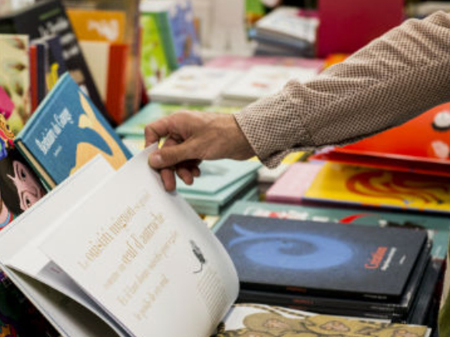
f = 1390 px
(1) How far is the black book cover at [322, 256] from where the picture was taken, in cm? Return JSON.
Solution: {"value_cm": 160.0}
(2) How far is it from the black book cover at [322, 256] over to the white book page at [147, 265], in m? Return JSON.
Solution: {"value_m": 0.344}
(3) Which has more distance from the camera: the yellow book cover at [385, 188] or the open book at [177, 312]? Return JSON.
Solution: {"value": "yellow book cover"}
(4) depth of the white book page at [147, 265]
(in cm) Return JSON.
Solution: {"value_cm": 132.6}
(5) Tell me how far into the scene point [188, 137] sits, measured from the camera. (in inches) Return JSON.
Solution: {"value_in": 60.3}
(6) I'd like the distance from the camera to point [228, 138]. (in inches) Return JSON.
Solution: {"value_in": 59.8}
